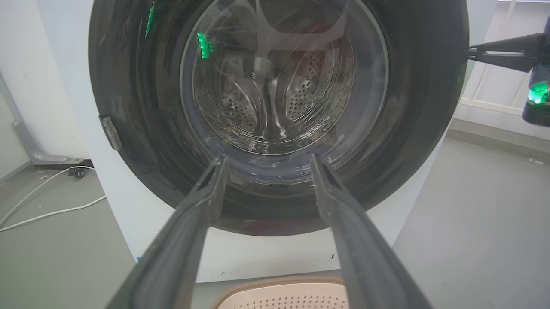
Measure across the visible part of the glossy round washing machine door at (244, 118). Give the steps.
Physical span ≈ 49.8 cm
Edge pixels: (100, 118), (450, 118)
Apparent span = 450 - 100 = 350 px
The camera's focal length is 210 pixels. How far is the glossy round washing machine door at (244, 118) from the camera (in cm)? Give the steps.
Depth = focal length * physical span / apparent span = 210 * 49.8 / 350 = 29.9 cm
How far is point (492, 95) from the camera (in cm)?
140.5
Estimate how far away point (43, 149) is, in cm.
89.8
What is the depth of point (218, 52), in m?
0.310
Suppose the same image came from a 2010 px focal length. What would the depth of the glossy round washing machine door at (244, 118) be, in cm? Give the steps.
Depth = focal length * physical span / apparent span = 2010 * 49.8 / 350 = 286.0 cm
